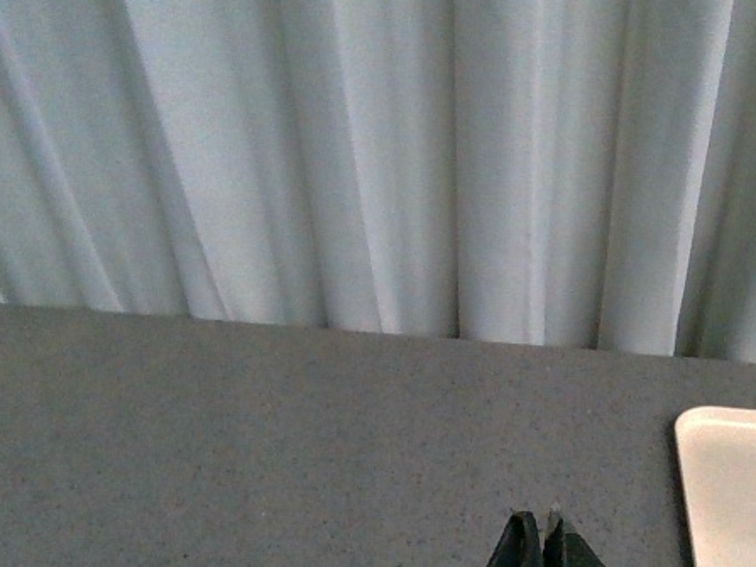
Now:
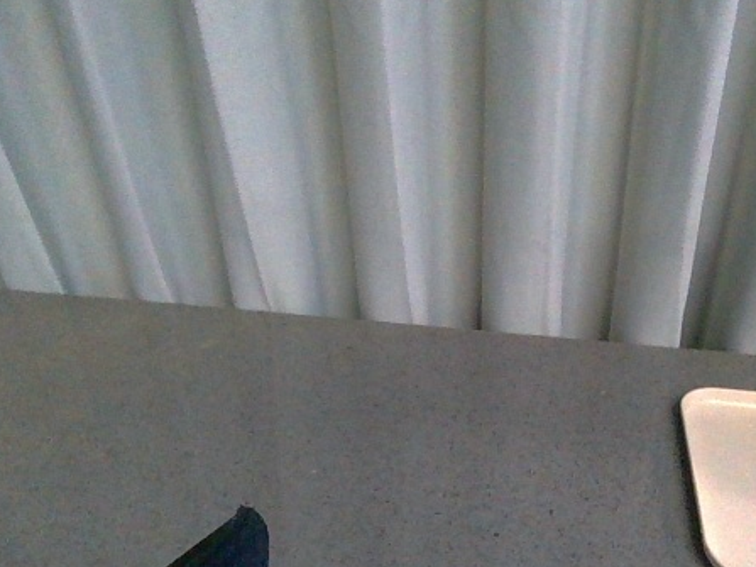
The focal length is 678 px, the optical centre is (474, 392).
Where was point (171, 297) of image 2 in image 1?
[121, 305]
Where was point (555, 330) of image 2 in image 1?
[538, 338]
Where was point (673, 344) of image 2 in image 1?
[668, 352]
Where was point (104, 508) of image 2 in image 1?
[23, 565]
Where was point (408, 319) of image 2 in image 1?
[378, 327]
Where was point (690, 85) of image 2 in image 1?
[685, 68]
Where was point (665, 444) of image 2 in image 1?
[657, 473]
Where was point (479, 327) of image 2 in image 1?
[456, 335]
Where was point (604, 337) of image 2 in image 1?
[592, 345]
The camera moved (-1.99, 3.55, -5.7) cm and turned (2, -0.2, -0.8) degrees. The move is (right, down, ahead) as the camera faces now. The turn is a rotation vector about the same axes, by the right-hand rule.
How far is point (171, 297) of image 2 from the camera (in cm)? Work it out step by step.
Match in image 1: (121, 305)
Lens distortion: small
With the camera's turn undone = (121, 305) rotated by (-2, 0.2, 0.8) degrees = (126, 324)
Disparity in x = 126 - 171 = -45 px
Pixels from centre = 126 - 474 = -348 px
Depth = (focal length * move right - pixels from centre * move ahead) / disparity = (678 * (-1.99) - (-348) * (-5.7)) / (-45) = (-1349.22 - 1983.6) / (-45) = -3332.82 / (-45) = 74.1 cm
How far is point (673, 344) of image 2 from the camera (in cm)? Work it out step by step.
Match in image 1: (668, 352)
Lens distortion: small
With the camera's turn undone = (668, 352) rotated by (-2, 0.2, 0.8) degrees = (671, 378)
Disparity in y = 378 - 344 = 34 px
Pixels from centre = 378 - 392 = -14 px
Depth = (focal length * move down - pixels from centre * move ahead) / disparity = (678 * 3.55 - (-14) * (-5.7)) / 34 = (2406.9 - 79.8) / 34 = 2327.1 / 34 = 68.4 cm
